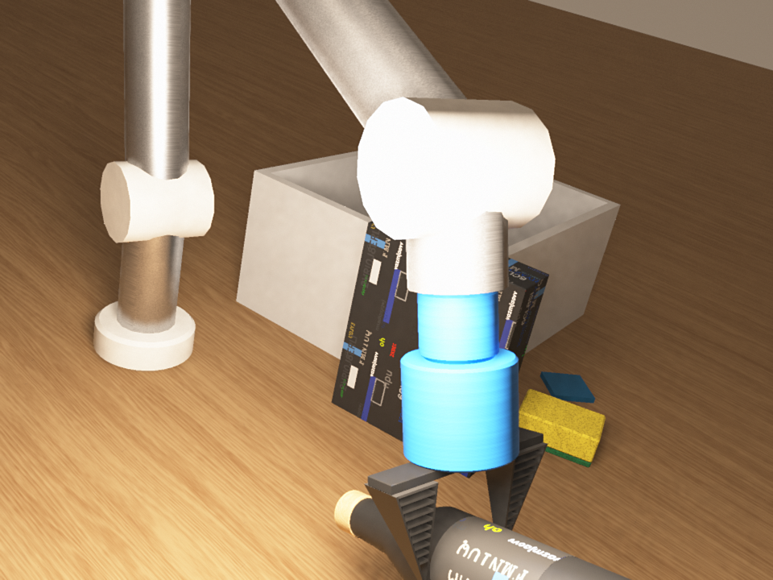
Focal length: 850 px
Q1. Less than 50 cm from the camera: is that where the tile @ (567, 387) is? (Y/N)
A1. N.

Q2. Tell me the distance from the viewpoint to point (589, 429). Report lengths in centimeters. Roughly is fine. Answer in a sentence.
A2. It's roughly 87 cm from the lens.

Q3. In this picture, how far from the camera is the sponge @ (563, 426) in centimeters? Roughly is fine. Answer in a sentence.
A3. The camera is 86 cm from the sponge @ (563, 426).

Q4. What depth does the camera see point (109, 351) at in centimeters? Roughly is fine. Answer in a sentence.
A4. The camera is 86 cm from point (109, 351).

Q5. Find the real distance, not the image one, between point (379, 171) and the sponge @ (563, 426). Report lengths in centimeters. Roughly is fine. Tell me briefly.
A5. Straight line: 47 cm.

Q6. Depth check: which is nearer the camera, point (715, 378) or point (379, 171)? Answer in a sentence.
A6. The closer one is point (379, 171).

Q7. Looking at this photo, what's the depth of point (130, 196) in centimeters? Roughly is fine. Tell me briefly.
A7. Estimated at 78 cm.

